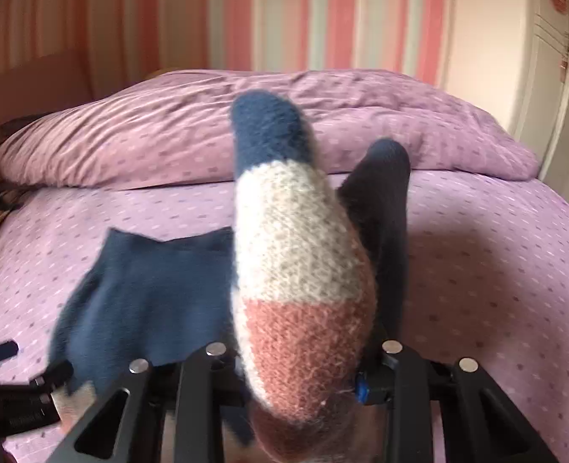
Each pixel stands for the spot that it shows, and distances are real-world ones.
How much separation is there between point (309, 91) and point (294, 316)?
2.114 feet

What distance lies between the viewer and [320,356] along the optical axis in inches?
2.62

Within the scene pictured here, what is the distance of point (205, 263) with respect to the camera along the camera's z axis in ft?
1.014

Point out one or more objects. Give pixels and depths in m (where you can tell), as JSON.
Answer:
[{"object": "sweater", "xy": [301, 249], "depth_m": 0.068}, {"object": "garment", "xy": [144, 292], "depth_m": 0.250}, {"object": "striped wall", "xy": [301, 8], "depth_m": 0.960}, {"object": "cream wardrobe", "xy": [555, 59]}]

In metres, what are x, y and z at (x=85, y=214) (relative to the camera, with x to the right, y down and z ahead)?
(-0.427, -0.036, 0.438)

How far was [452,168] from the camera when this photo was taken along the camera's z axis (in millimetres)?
544

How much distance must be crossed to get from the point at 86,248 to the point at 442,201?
0.683 m

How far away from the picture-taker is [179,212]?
0.437 m

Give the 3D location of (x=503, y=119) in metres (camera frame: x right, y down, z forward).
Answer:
(0.935, -0.490, 0.746)

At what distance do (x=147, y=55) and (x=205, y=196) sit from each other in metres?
1.283

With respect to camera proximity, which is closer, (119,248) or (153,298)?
(153,298)

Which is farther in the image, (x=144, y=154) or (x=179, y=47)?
(x=179, y=47)

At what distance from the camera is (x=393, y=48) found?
1068mm

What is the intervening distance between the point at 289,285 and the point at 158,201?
47.8cm

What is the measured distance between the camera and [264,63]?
117.1 cm

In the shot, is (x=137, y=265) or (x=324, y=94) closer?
(x=137, y=265)

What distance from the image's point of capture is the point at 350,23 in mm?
1000

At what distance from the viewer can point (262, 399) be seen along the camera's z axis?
70 millimetres
